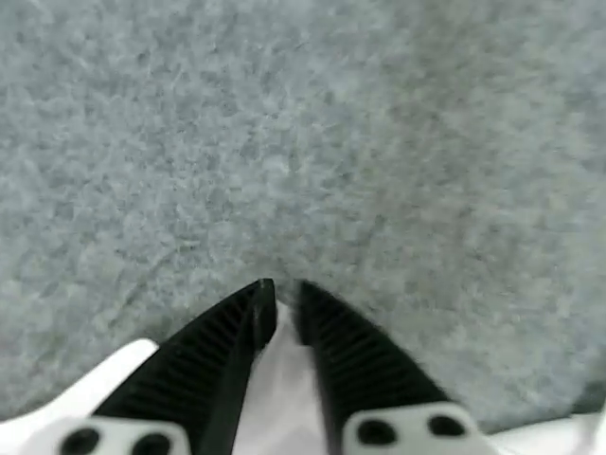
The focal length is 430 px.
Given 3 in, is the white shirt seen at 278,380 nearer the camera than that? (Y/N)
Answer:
N
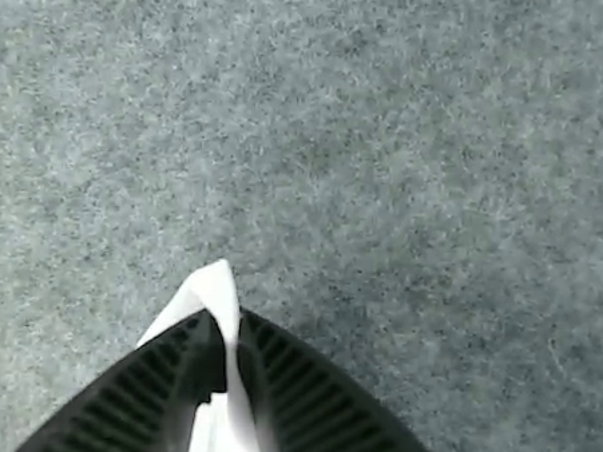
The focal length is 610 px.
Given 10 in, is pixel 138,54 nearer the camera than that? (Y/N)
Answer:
Y
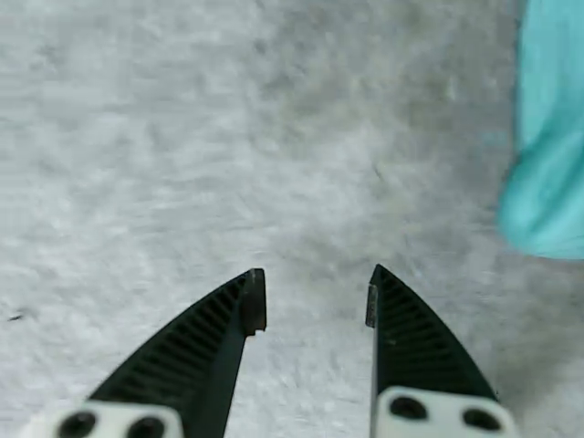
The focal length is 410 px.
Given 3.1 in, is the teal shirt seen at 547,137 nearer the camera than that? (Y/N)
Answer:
N
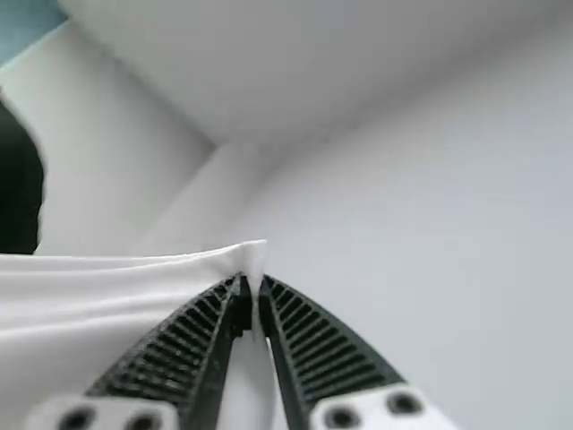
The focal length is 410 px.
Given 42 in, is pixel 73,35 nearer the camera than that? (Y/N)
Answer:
Y
